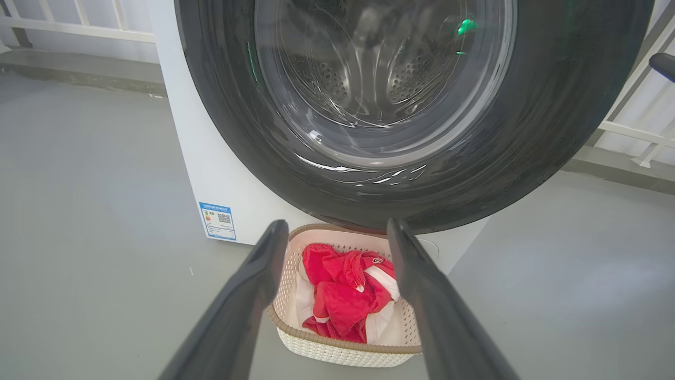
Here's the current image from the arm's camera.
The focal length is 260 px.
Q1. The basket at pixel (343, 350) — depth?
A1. In camera coordinates, the basket at pixel (343, 350) has a depth of 37.7 centimeters.

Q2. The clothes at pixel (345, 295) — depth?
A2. In camera coordinates, the clothes at pixel (345, 295) has a depth of 45.6 centimeters.

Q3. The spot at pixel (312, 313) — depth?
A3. In camera coordinates, the spot at pixel (312, 313) has a depth of 50.6 centimeters.

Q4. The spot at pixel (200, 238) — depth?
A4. In camera coordinates, the spot at pixel (200, 238) has a depth of 65.6 centimeters.

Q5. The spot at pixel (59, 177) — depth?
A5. In camera coordinates, the spot at pixel (59, 177) has a depth of 74.5 centimeters.

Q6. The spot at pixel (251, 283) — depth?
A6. In camera coordinates, the spot at pixel (251, 283) has a depth of 7.5 centimeters.

